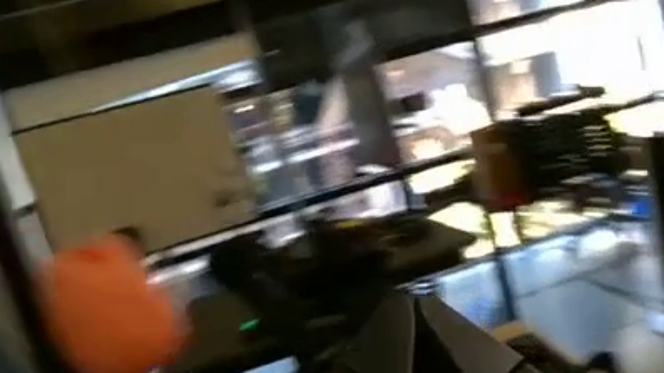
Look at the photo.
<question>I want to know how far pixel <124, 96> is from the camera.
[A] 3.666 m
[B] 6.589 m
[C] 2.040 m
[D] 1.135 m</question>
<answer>[A]</answer>
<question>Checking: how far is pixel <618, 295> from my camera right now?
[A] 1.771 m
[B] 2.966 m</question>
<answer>[B]</answer>
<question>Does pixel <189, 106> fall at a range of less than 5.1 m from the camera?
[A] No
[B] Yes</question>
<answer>[B]</answer>
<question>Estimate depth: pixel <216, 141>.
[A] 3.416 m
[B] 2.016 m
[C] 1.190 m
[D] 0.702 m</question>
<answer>[A]</answer>
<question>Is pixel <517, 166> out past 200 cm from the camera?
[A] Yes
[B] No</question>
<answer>[A]</answer>
